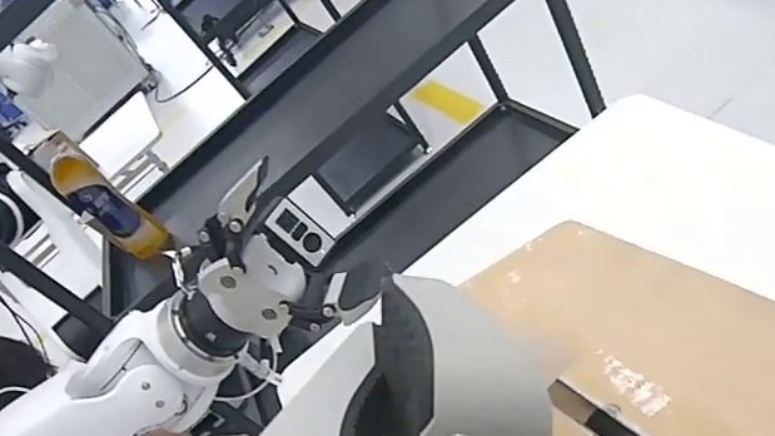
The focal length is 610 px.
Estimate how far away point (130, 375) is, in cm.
49.0
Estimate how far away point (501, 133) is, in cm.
119.2
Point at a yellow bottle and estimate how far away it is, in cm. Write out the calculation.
Position in the image: (85, 189)
Edge pixels: (40, 145), (157, 254)
Span in the image = √((157 − 40)² + (254 − 145)²) = 160 px
Physical span ≈ 21.8 cm
Distance from the camera = focal length × physical span / span in the image = 610 × 21.8 / 160 = 83.1 cm
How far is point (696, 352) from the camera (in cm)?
31.8
